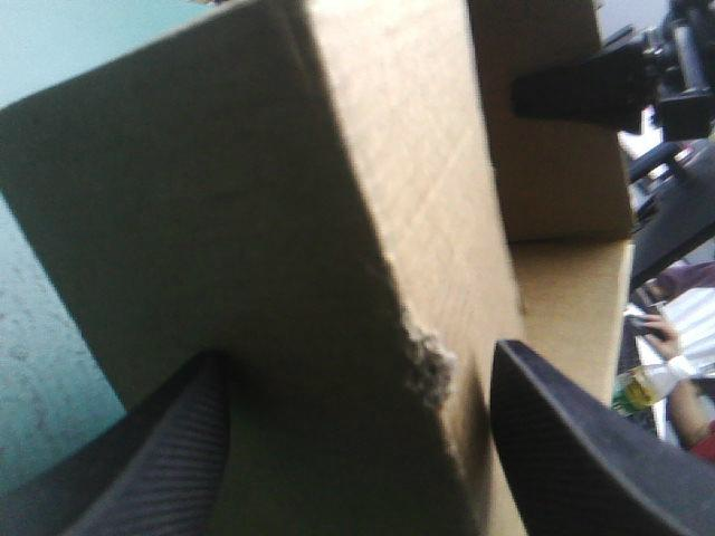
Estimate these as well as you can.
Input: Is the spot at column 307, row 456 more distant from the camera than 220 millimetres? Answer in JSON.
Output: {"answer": false}
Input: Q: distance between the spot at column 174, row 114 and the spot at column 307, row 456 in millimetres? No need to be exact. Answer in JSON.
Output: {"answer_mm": 75}
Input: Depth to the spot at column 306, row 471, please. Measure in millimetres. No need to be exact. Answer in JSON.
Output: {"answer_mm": 122}
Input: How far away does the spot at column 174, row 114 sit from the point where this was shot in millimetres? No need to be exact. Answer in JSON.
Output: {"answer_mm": 94}
